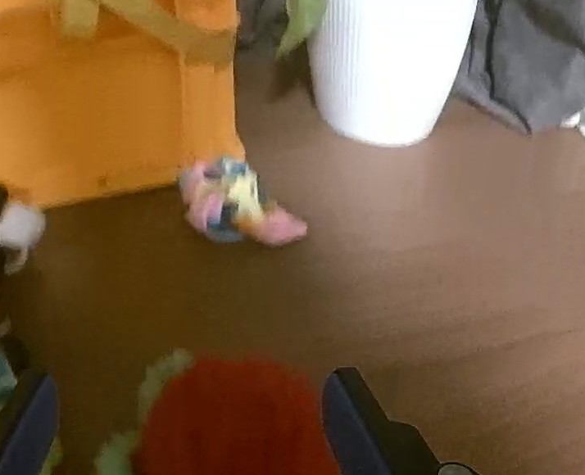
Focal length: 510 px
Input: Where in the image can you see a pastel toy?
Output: (239, 203)
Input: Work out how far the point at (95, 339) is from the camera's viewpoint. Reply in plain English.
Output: Its depth is about 9.7 in.
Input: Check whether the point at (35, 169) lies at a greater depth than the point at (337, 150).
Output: No
